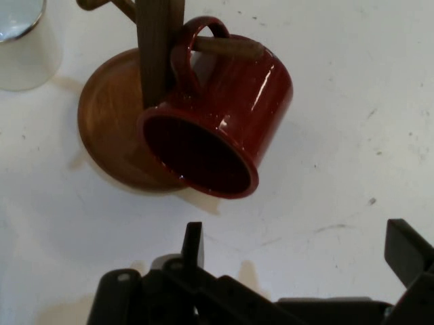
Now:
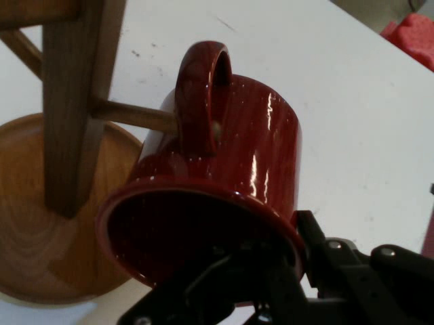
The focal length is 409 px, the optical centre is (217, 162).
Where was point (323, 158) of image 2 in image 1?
[376, 61]
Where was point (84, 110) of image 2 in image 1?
[166, 42]
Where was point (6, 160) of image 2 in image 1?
[111, 88]
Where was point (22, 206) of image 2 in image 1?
[128, 122]
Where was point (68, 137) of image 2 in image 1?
[157, 64]
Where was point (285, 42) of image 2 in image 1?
out of view
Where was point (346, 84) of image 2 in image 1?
out of view
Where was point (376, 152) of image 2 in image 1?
out of view
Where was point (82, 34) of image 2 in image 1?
out of view
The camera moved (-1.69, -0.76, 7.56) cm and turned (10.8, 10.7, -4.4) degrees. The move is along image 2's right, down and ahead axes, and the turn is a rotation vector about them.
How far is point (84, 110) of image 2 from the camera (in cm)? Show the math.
In image 1: (166, 42)
Lens distortion: small
Corrected for the turn = (166, 42) rotated by (-10.8, -10.7, 4.4) degrees = (96, 113)
Shift in x = 96 − 84 = 12 px
Pixels from centre = 96 − 217 = -121 px
Depth = (focal length × move right − pixels from centre × move ahead) / shift = (409 × (-1.69) − (-121) × 7.56) / 12 = (-691.21 − (-914.76)) / 12 = 223.55 / 12 = 18.6 cm
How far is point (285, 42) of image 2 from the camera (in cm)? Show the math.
In image 1: out of view, so can't triangulate
Depth ≈ 49.9 cm
